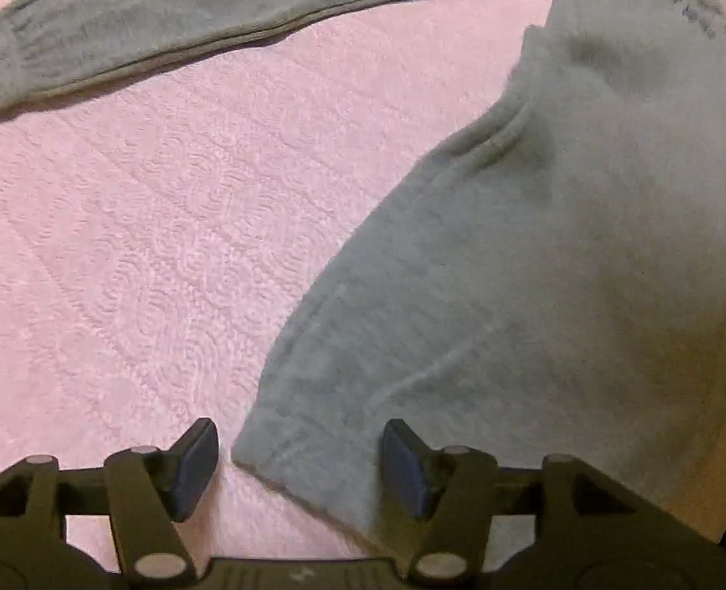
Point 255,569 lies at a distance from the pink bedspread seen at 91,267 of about 168 mm.
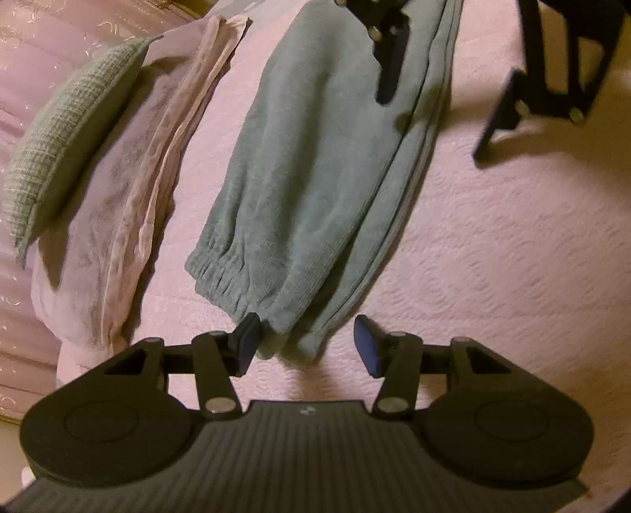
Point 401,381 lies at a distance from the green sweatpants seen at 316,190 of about 130 mm.
